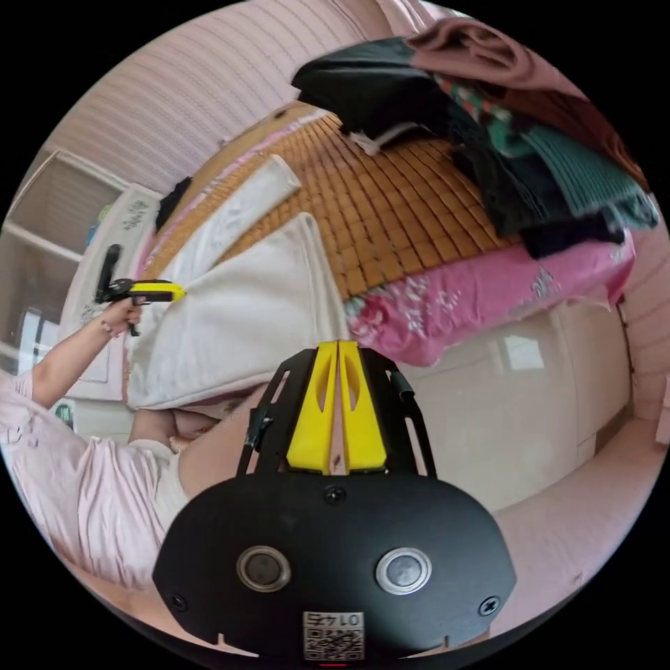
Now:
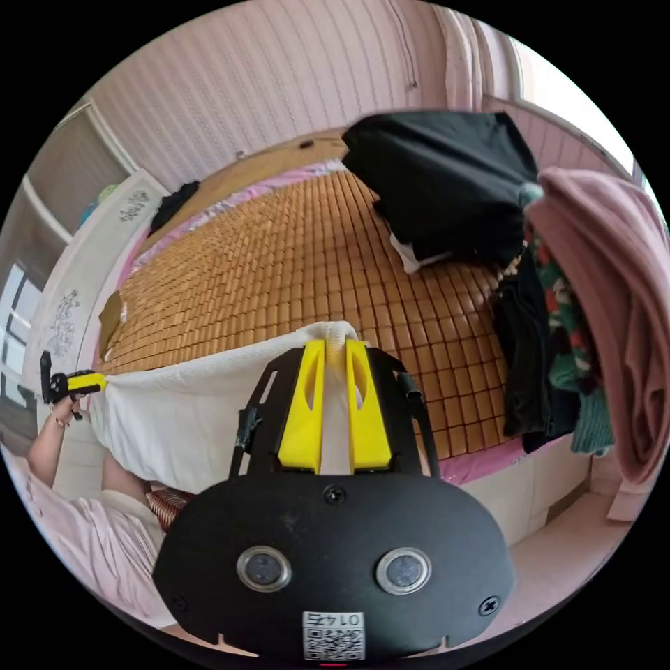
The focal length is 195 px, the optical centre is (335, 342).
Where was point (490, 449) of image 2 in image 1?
[489, 254]
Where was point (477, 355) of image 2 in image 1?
[446, 187]
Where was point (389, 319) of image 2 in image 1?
[359, 185]
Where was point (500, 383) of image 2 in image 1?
[476, 201]
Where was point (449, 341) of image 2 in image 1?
[416, 184]
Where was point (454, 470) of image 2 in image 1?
[455, 282]
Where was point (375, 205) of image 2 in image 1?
[340, 129]
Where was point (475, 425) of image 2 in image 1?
[461, 234]
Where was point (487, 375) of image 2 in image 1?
[461, 198]
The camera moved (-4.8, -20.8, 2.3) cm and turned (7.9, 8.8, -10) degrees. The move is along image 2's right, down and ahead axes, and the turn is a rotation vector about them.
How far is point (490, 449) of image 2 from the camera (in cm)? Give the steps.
Match in image 1: (489, 254)
Lens distortion: too large to triangulate
Depth ≈ 21.2 cm
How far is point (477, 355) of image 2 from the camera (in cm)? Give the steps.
Match in image 1: (446, 187)
Lens distortion: too large to triangulate
Depth ≈ 26.5 cm
